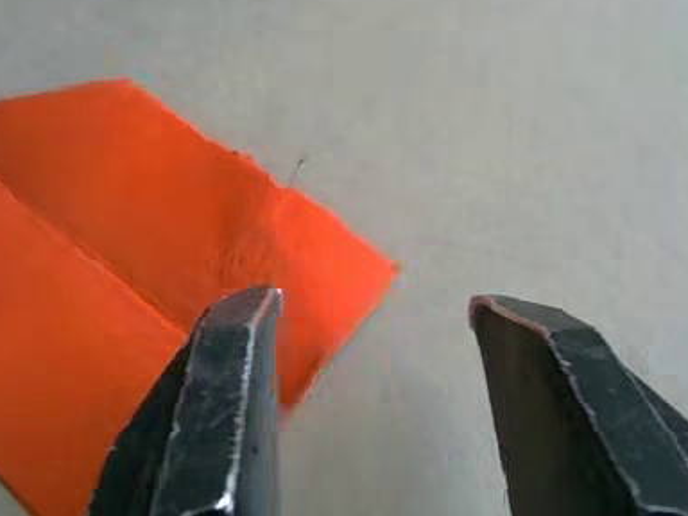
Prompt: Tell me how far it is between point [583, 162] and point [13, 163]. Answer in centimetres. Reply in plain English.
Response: The distance separating point [583, 162] and point [13, 163] is roughly 12 cm.

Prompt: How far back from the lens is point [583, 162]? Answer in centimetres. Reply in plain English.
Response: The camera sees point [583, 162] at a depth of 14 cm.

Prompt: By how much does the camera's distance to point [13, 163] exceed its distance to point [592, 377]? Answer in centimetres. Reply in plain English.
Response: Point [13, 163] is farther from the camera than point [592, 377] by 7 cm.

